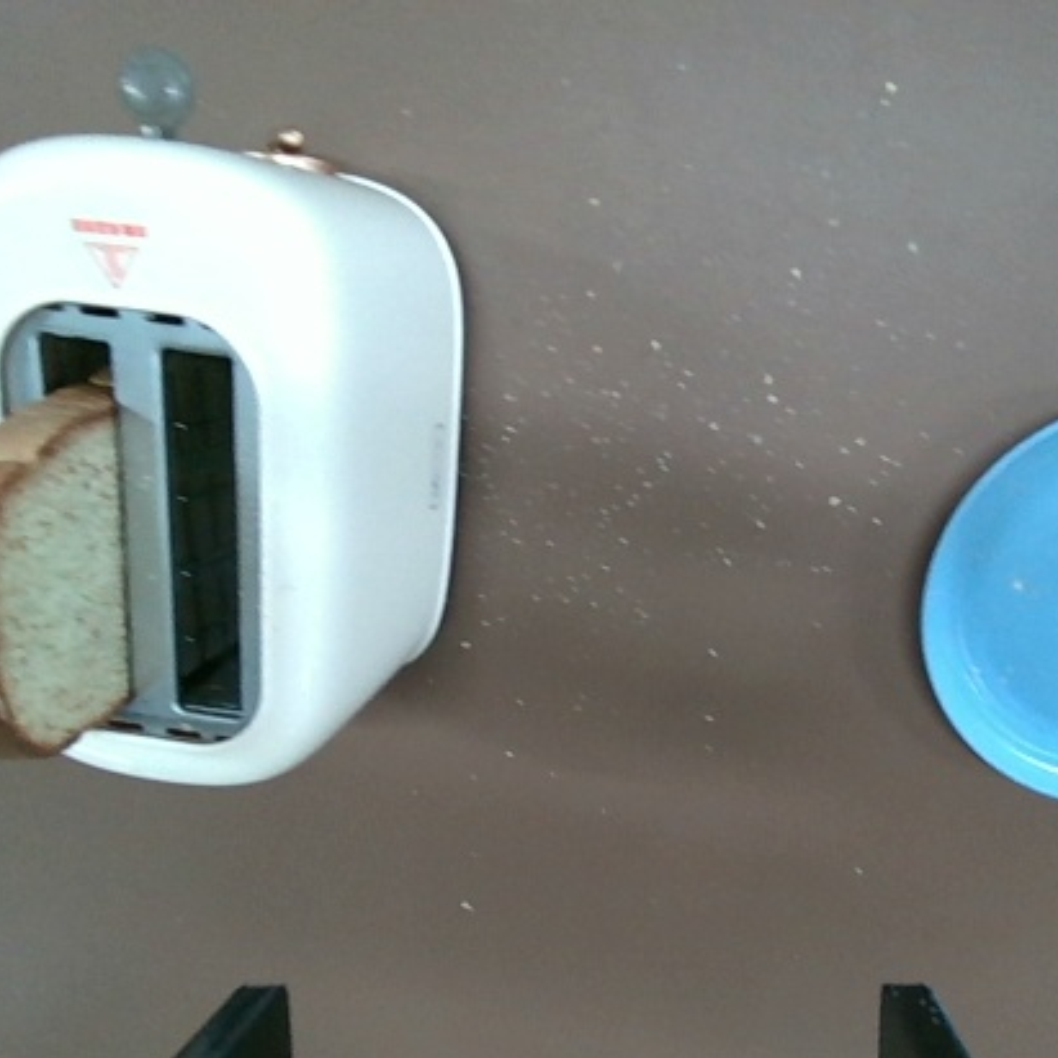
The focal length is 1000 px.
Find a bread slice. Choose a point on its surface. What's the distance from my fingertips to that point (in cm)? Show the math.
Where the fingertips would meet: pixel (590, 1005), depth ≈ 16.4 cm
Bread slice: pixel (16, 521), depth ≈ 28.4 cm
Ahead = object depth − fingertip depth = 28.4 − 16.4 = 12.0 cm
Right of the fingertips ≈ -17.3 cm
Down from the fingertips ≈ -9.3 cm
Distance = √(ahead² + right² + down²) = √(12.0² + (-17.3)² + (-9.3)²) = 23.0 cm
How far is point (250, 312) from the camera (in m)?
0.309
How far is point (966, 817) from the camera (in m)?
0.522
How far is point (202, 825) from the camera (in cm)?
56.7
